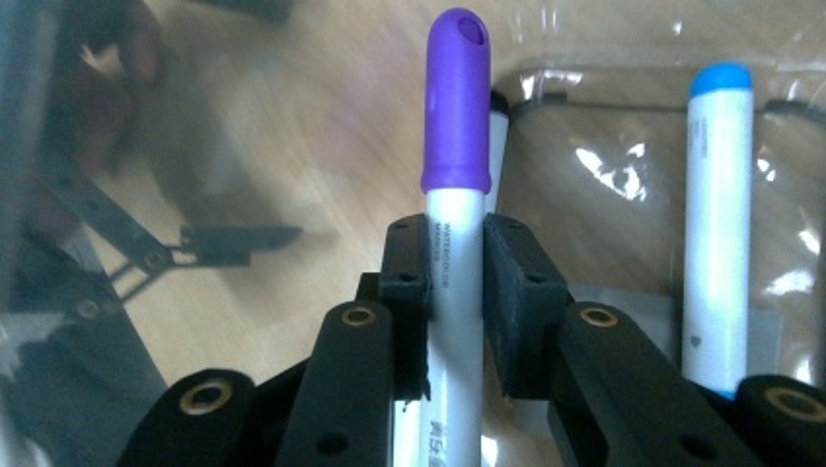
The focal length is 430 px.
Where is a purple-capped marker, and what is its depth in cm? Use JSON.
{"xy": [454, 166], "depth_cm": 9.9}
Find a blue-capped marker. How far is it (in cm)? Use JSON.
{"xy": [715, 213], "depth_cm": 11.3}
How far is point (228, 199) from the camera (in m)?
0.19
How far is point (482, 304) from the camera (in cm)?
9.6
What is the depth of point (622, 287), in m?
0.14
